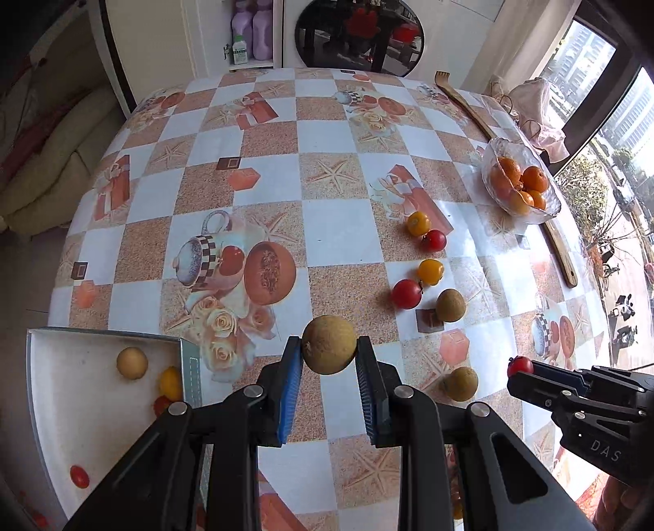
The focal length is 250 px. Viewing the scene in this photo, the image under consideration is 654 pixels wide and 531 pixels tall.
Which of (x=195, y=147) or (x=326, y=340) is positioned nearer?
(x=326, y=340)

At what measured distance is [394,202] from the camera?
0.756 feet

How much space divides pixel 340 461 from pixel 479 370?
0.137 metres

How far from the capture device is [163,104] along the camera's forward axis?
10.59 inches

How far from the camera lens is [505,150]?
0.810 feet

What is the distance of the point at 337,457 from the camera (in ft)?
0.489

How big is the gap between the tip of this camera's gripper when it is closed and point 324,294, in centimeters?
6.6

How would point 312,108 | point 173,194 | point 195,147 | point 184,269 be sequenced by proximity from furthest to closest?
point 312,108 → point 195,147 → point 173,194 → point 184,269

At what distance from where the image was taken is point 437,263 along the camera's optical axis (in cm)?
19.2

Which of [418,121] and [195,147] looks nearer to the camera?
[195,147]

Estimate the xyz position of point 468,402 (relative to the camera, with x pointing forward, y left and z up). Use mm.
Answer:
(170, -116, -104)

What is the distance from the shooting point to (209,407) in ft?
0.244

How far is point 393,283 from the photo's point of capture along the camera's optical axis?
0.659 ft

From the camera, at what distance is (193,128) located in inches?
9.92

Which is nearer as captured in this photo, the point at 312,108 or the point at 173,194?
the point at 173,194

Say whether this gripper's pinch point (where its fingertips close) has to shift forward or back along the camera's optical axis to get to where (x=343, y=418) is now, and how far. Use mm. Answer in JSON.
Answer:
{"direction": "forward", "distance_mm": 30}

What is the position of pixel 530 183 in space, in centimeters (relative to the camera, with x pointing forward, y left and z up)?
(23.6, -26.4, 12.6)

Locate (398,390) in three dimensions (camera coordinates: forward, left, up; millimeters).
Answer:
(78, -24, -38)

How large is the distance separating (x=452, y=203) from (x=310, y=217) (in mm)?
153

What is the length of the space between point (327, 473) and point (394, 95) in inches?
18.84

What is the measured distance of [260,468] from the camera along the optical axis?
0.140m

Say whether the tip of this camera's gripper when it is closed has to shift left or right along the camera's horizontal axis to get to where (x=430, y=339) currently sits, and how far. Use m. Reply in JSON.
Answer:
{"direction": "right", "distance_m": 0.081}

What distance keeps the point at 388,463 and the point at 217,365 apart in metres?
0.149

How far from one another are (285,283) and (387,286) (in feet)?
0.265

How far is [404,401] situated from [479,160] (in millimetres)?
346

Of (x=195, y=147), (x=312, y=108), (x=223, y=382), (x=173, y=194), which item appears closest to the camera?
(x=223, y=382)

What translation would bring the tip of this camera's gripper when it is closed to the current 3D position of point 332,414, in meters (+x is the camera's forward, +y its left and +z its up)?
(0.031, -0.003, -0.062)
